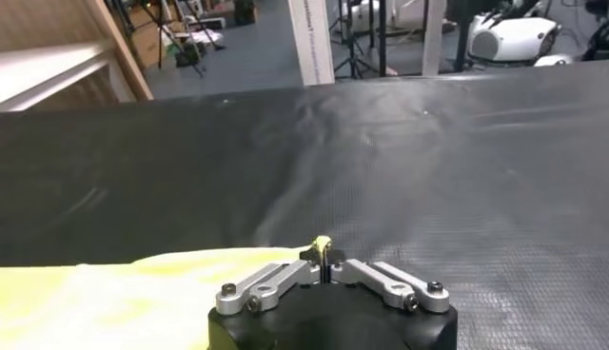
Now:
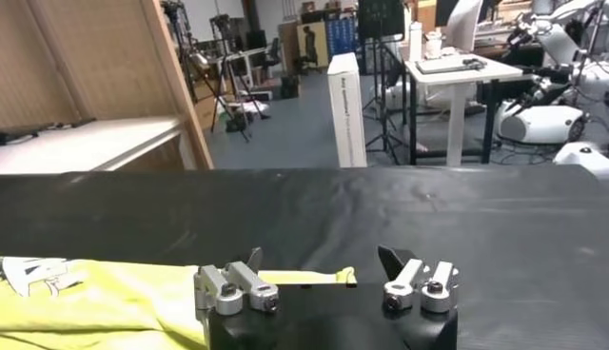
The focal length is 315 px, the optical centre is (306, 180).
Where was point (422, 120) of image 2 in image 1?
[391, 42]
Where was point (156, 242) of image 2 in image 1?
[52, 204]
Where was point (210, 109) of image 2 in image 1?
[154, 41]
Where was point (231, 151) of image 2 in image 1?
[185, 88]
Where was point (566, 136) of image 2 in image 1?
[537, 51]
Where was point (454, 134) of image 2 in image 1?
[431, 49]
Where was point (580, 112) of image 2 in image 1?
[553, 24]
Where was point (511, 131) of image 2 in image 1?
[483, 49]
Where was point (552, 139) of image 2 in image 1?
[523, 55]
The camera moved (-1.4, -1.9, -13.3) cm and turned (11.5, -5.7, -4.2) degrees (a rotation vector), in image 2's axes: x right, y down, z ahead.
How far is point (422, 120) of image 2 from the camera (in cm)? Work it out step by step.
Match in image 1: (391, 42)
Lens distortion: small
Without the rotation = (391, 42) rotated by (-11.5, 5.7, 4.2) degrees = (427, 116)
Shift in x = 427 - 422 = 5 px, too small to triangulate
Estimated depth ≈ 317.1 cm
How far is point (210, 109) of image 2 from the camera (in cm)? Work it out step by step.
Match in image 1: (154, 41)
Lens distortion: small
Without the rotation = (154, 41) rotated by (-11.5, 5.7, 4.2) degrees = (207, 107)
Shift in x = 207 - 210 = -3 px, too small to triangulate
Estimated depth ≈ 410.3 cm
